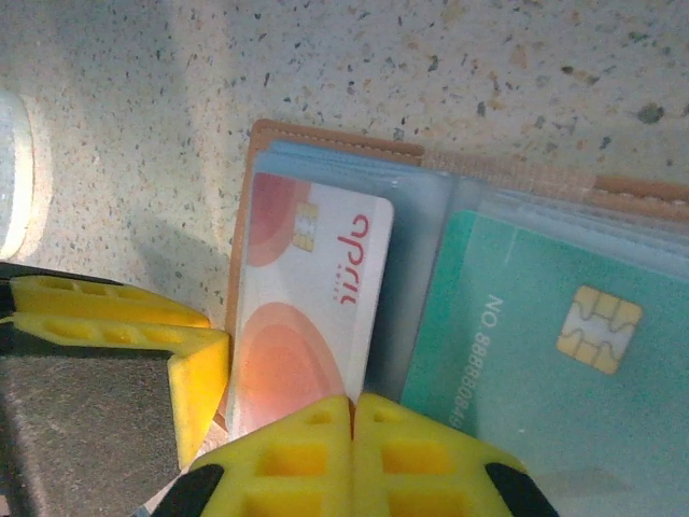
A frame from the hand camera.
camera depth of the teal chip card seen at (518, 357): 8 centimetres
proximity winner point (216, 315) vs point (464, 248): point (464, 248)
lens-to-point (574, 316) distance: 7 centimetres
